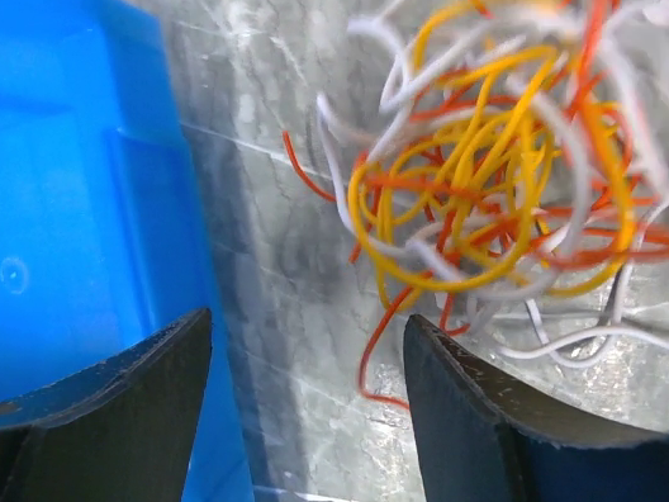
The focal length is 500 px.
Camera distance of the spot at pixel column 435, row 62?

About 15.9 centimetres from the camera.

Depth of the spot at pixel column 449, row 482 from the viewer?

Estimated at 9.3 centimetres.

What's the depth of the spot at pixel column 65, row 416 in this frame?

Its depth is about 7.1 centimetres.

